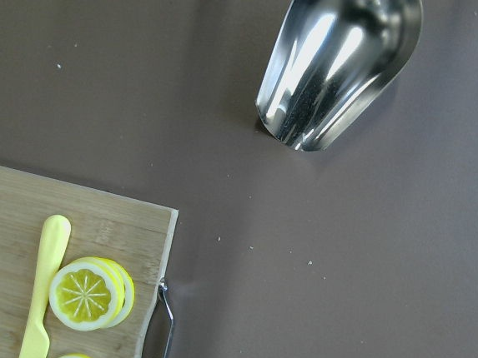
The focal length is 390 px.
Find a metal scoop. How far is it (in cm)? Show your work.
Pixel: (339, 50)
Opposite edges: (275, 45), (386, 85)
Size in the image = √((386 − 275)² + (85 − 45)²) = 118 px
Actual size ≈ 8.9 cm
Distance = focal length × actual size / size in the image = 390 × 8.9 / 118 = 29.4 cm
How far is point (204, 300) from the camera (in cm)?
33.7
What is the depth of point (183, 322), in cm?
33.9
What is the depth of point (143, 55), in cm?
33.4
